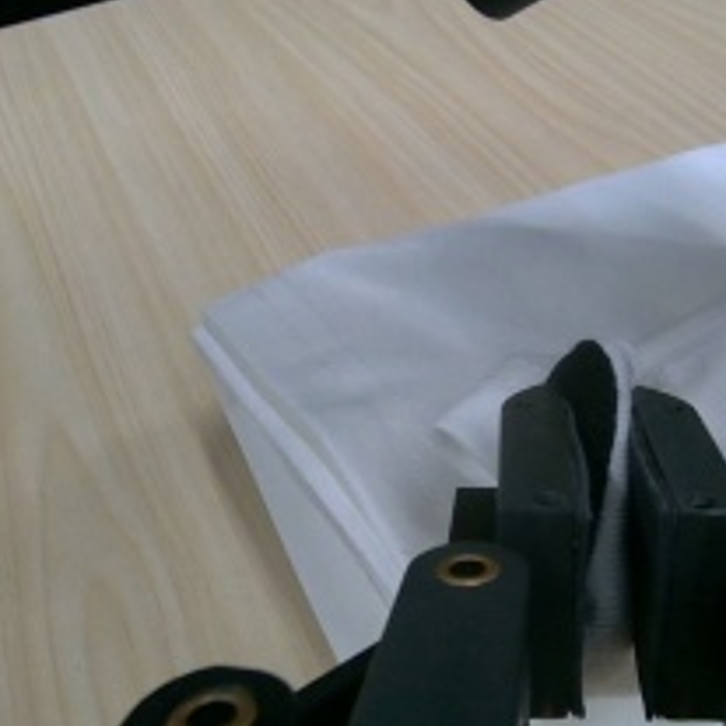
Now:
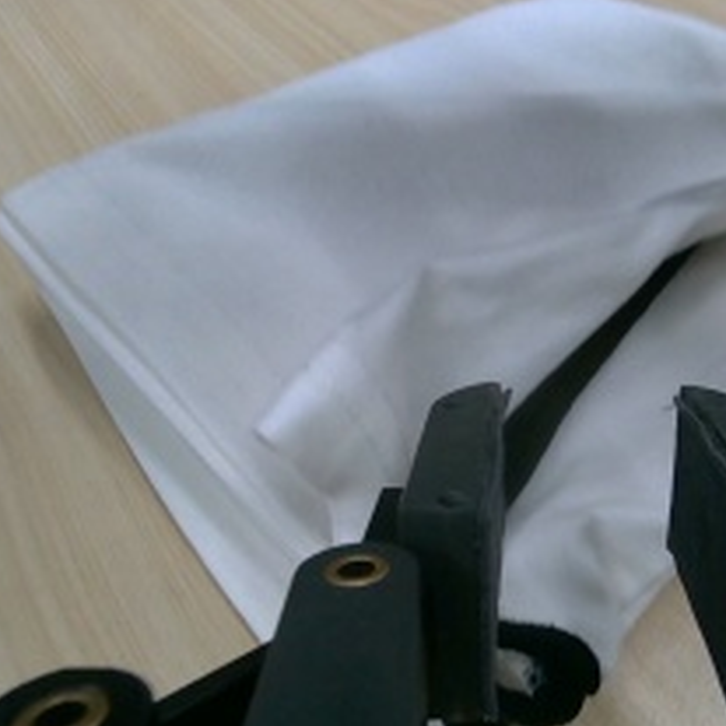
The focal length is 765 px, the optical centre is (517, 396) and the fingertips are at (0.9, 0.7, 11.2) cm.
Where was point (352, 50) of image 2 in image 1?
[551, 185]
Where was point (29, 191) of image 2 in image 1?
[230, 298]
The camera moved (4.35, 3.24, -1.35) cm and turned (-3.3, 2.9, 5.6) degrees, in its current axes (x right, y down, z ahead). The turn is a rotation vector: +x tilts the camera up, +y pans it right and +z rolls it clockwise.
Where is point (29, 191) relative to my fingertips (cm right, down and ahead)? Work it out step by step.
Same point in image 1: (230, 298)
Lens distortion: small
Without the rotation = (230, 298) rotated by (3.3, -2.9, -5.6) degrees = (172, 282)
Parallax in x = 172 − 29 = 143 px
Pixels from centre = 172 − 517 = -345 px
Depth = (focal length × move right − pixels from centre × move ahead) / parallax = (765 × 4.35 − (-345) × (-1.35)) / 143 = (3327.75 − 465.75) / 143 = 2862 / 143 = 20.0 cm
Right of the camera = (x − centre x) × depth / focal length = (29 − 517) × 20.0 / 765 = -12.8 cm
Down from the camera = (y − centre y) × depth / focal length = (191 − 396) × 20.0 / 765 = -5.4 cm
Offset = (right, down, depth) − fingertips = (-12.8, -5.4, 20.0) − (0.9, 0.7, 11.2) = (-13.7, -6.1, 8.8) cm
Between the fingers? no
